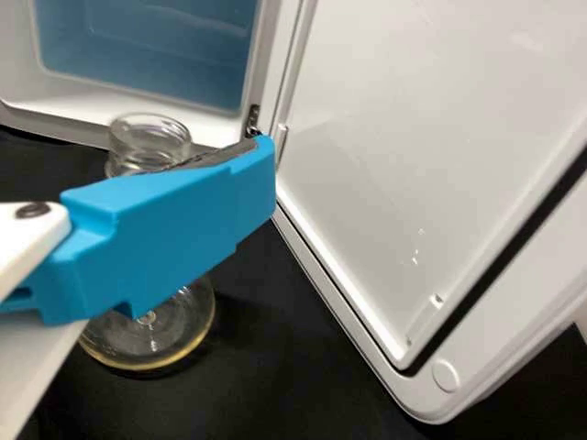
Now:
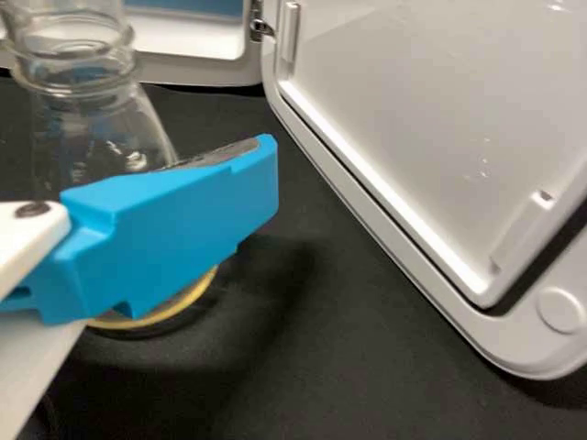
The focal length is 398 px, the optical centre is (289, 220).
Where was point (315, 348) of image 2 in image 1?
[279, 394]
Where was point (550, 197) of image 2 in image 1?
[441, 300]
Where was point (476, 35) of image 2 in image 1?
[402, 190]
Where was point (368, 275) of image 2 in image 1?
[322, 338]
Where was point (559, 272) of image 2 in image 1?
[445, 350]
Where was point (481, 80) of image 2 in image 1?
[404, 218]
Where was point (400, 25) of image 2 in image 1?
[357, 167]
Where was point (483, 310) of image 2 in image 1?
[400, 371]
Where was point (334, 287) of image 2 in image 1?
[296, 346]
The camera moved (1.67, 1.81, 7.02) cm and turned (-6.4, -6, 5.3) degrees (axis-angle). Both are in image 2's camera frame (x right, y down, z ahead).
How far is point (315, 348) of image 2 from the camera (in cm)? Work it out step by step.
Match in image 1: (279, 394)
Lens distortion: small
Without the rotation = (279, 394) rotated by (6.4, 6, -5.3) degrees = (334, 342)
Parallax in x = 334 - 315 = 19 px
Pixels from centre = 334 - 289 = 45 px
Depth = (focal length × move right - pixels from centre × move ahead) / parallax = (398 × 1.67 - 45 × 7.02) / 19 = (664.66 - 315.9) / 19 = 348.76 / 19 = 18.4 cm
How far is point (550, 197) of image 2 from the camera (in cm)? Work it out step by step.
Match in image 1: (441, 300)
Lens distortion: small
Without the rotation = (441, 300) rotated by (6.4, 6, -5.3) degrees = (493, 241)
Parallax in x = 493 - 550 = -57 px
Pixels from centre = 493 - 289 = 204 px
Depth = (focal length × move right - pixels from centre × move ahead) / parallax = (398 × 1.67 - 204 × 7.02) / (-57) = (664.66 - 1432.08) / (-57) = -767.42 / (-57) = 13.5 cm
